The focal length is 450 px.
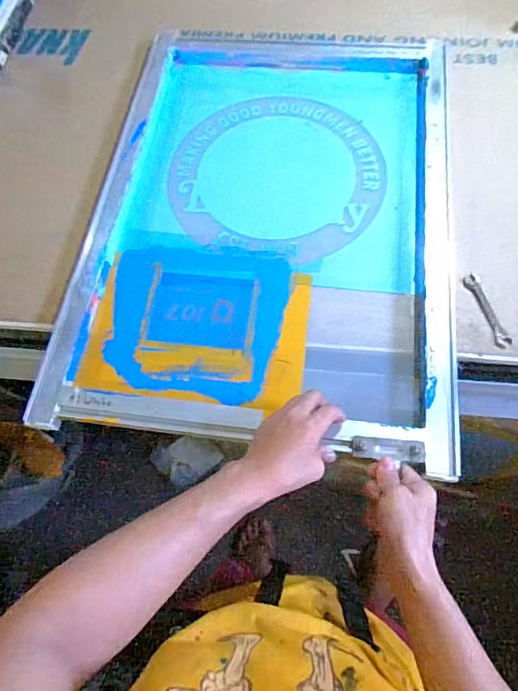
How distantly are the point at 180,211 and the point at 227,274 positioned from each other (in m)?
0.139

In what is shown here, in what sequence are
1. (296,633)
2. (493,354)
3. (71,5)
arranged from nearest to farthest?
(296,633) < (493,354) < (71,5)

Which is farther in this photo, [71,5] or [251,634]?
[71,5]

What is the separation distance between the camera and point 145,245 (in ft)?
2.257

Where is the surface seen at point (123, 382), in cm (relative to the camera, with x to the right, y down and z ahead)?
(-18.2, 5.0, 60.1)

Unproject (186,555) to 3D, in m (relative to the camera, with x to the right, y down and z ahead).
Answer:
(-0.067, 0.193, 0.412)

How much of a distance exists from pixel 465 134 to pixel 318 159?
0.236m

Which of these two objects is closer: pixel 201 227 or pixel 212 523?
pixel 212 523

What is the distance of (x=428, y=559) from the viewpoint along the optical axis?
0.435 m

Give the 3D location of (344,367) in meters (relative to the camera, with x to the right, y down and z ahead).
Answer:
(0.116, 0.029, 0.607)

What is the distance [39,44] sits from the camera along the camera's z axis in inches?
34.68

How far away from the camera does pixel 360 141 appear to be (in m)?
0.746

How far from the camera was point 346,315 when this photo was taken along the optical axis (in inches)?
24.82

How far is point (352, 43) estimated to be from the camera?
2.722 feet

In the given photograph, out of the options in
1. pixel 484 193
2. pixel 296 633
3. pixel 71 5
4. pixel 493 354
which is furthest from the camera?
pixel 71 5

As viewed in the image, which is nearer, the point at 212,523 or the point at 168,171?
the point at 212,523

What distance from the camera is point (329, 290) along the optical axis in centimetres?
64.5

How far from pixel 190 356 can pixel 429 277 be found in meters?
0.348

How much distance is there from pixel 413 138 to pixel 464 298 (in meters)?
0.293

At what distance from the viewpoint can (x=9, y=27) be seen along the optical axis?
0.869 m

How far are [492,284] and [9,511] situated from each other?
48.04 inches

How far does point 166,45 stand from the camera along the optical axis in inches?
32.77

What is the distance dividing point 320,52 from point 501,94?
32.6 cm
